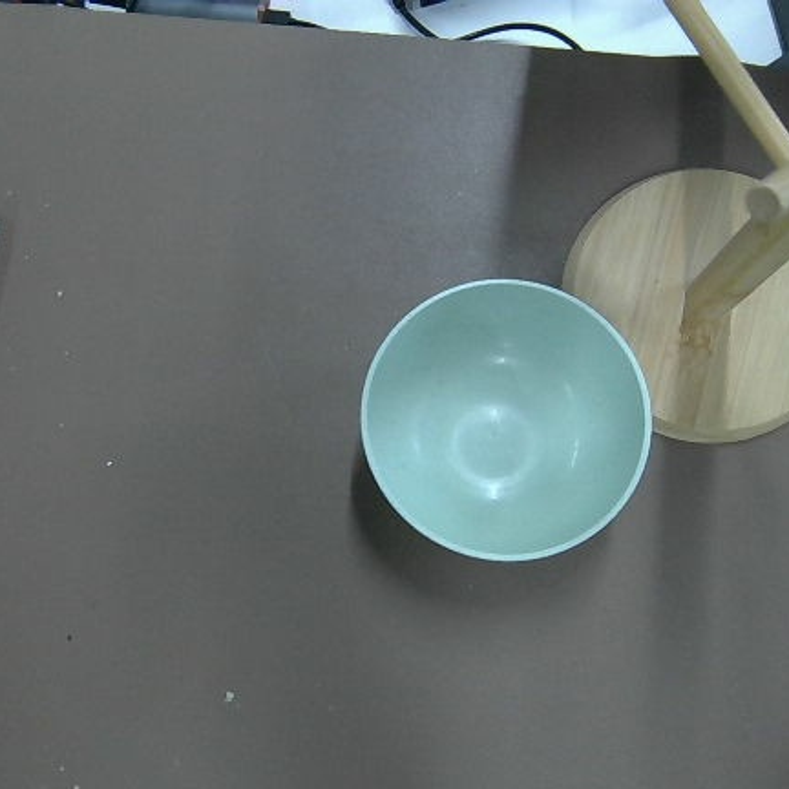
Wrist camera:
| the green bowl_width | 5.3 in |
